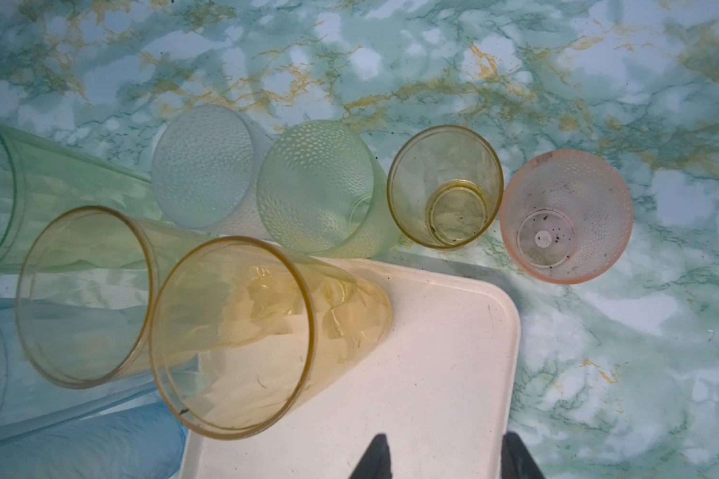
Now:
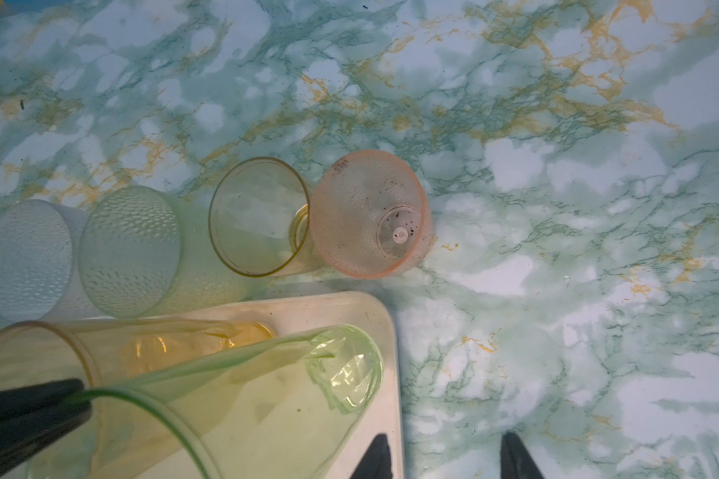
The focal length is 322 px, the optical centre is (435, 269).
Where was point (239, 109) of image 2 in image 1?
[398, 63]
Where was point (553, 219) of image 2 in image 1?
[711, 268]
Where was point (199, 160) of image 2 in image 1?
[344, 104]
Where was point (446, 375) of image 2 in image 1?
[558, 391]
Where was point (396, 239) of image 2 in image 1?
[537, 241]
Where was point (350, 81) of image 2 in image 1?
[523, 66]
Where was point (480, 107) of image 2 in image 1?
[658, 132]
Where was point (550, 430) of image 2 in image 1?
[655, 477]
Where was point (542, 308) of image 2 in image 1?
[678, 356]
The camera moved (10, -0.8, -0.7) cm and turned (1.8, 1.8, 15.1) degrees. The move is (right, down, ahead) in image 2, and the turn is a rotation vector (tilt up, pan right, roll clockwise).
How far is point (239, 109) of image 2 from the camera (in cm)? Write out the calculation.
In image 1: (398, 63)
Lens distortion: small, but non-square pixels can throw off triangulation
Depth by eye ≈ 30.6 cm
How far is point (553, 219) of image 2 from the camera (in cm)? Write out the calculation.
In image 1: (711, 268)
Lens distortion: small
Corrected for the turn = (711, 268) rotated by (-1.8, -1.8, -15.1) degrees = (685, 209)
Parallax in x = 685 - 553 = 132 px
Pixels from centre = 685 - 435 = 250 px
Depth = (focal length · move right - pixels from centre · move ahead) / parallax = (322 · 10 - 250 · (-0.7)) / 132 = (3220 - (-175)) / 132 = 3395 / 132 = 25.7 cm
